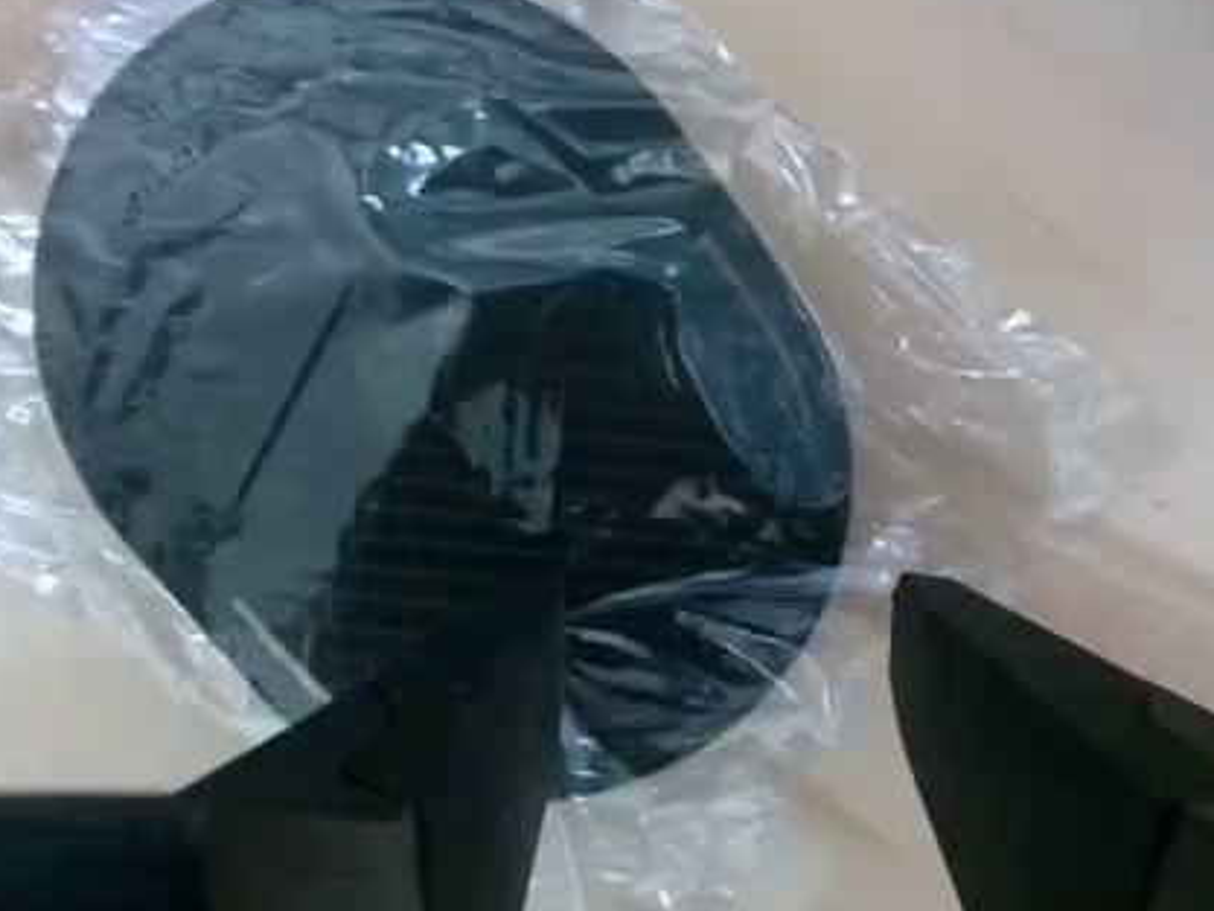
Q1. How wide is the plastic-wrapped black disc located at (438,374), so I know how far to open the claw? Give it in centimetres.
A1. 9.1

